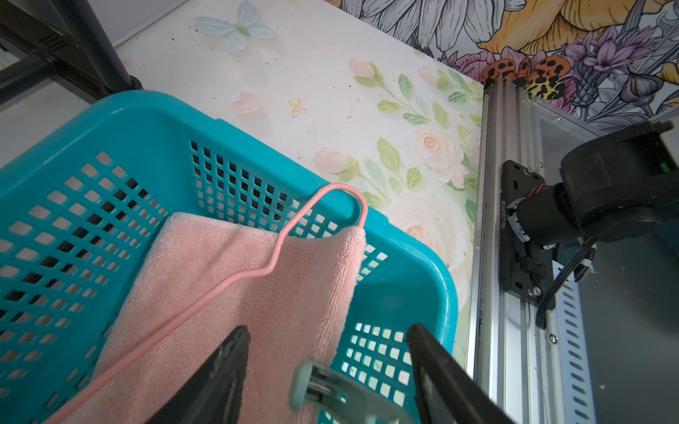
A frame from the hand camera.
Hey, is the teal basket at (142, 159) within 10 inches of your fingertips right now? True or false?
true
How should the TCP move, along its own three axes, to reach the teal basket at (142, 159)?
left by 5.6 inches, then up by 1.4 inches, then forward by 4.4 inches
